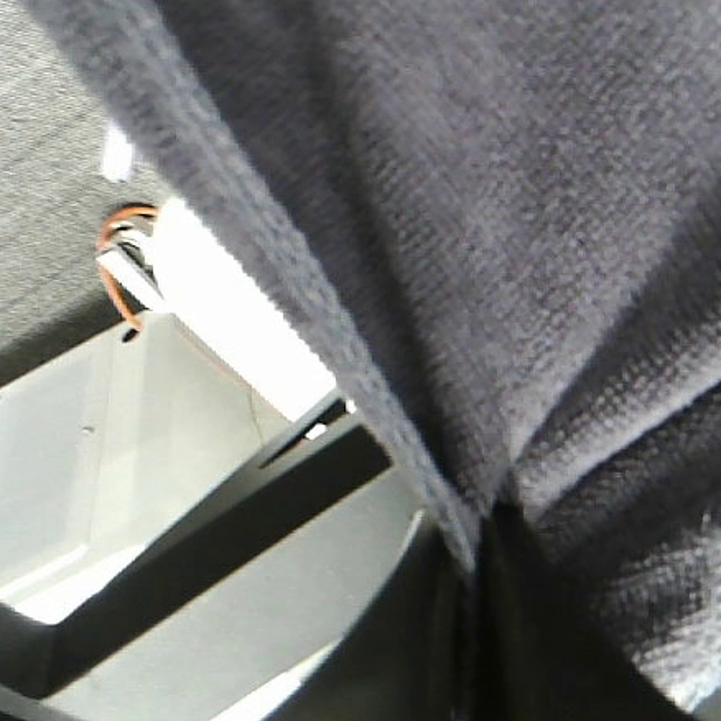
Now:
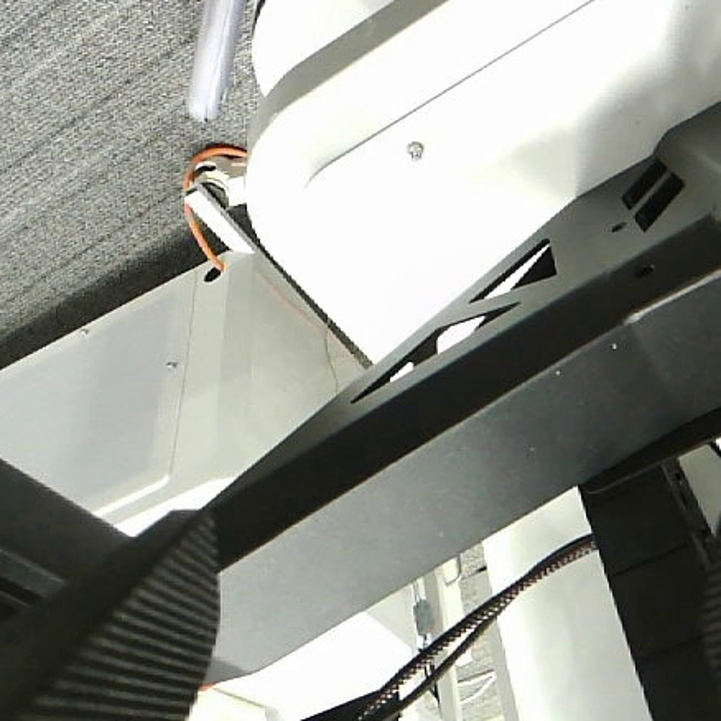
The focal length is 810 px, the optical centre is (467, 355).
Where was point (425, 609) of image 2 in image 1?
hidden
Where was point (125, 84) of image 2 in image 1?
[38, 146]
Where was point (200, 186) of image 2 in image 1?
[115, 246]
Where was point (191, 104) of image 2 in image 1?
[105, 167]
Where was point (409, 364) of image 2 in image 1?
[319, 426]
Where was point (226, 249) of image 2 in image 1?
[144, 308]
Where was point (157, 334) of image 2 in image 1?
[73, 398]
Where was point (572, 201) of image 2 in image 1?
hidden
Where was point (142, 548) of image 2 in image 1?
on the gripper
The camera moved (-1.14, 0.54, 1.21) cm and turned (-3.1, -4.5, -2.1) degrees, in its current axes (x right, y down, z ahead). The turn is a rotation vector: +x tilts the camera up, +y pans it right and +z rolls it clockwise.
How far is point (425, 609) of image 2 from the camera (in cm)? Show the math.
In image 1: hidden, so can't triangulate
Depth ≈ 85.2 cm
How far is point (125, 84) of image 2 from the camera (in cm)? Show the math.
In image 1: (38, 146)
Lens distortion: small
With the camera's turn undone = (38, 146) rotated by (3.1, 4.5, 2.1) degrees = (119, 93)
Disparity in y = 93 − 84 = 9 px, too small to triangulate
Depth ≈ 84.7 cm
